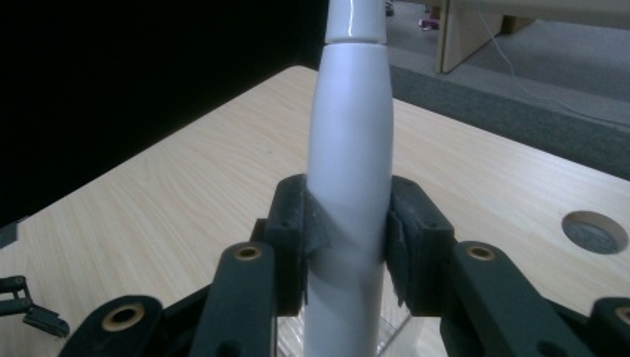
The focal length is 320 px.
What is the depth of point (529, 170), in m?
0.367
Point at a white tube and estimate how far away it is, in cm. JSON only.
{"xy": [348, 182], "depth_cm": 8.4}
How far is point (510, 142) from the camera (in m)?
0.404
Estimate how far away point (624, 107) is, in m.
1.268
